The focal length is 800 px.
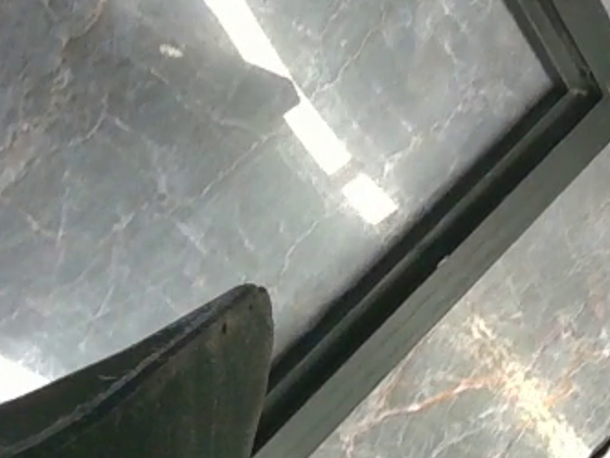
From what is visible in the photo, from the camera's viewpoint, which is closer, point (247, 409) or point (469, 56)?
point (247, 409)

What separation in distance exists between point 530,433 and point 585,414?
0.088ft

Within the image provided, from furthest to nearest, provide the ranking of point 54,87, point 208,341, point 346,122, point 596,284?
point 596,284
point 346,122
point 54,87
point 208,341

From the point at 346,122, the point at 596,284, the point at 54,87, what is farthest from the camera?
the point at 596,284

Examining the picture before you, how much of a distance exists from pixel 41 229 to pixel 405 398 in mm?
123

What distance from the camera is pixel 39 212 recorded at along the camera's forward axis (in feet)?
0.681

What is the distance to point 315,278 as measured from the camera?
23.9 centimetres

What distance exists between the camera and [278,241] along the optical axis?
0.231 meters

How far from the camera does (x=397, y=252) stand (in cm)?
24.4

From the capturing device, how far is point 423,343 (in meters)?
0.261

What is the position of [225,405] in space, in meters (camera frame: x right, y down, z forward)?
(-0.011, 0.027, 0.130)

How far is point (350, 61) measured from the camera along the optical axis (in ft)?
0.726

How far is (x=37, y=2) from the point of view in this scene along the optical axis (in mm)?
193

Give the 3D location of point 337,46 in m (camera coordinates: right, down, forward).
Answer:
(0.009, -0.050, 0.219)

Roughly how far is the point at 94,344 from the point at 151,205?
3.9 centimetres

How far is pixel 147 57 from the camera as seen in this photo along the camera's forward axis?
0.204 metres

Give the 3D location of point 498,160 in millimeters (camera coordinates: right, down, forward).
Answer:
(61, -21, 244)

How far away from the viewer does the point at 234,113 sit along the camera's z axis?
0.216 meters

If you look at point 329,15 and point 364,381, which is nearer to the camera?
point 329,15

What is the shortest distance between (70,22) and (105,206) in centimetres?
4.5

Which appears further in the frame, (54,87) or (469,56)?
(469,56)

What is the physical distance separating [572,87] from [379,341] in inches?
3.94

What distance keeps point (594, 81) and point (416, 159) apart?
0.062 m
